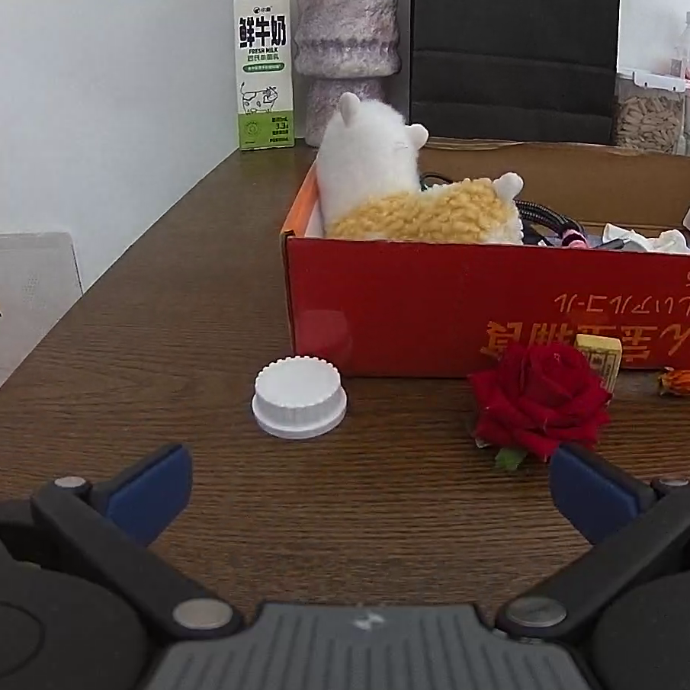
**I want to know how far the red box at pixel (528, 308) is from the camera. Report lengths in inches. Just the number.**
9.6

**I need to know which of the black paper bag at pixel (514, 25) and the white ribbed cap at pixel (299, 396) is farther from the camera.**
black paper bag

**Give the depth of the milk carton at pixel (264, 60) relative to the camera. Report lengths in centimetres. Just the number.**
65.9

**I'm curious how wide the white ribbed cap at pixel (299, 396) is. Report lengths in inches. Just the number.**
1.6

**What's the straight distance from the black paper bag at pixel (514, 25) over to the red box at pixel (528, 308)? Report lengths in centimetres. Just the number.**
51.1

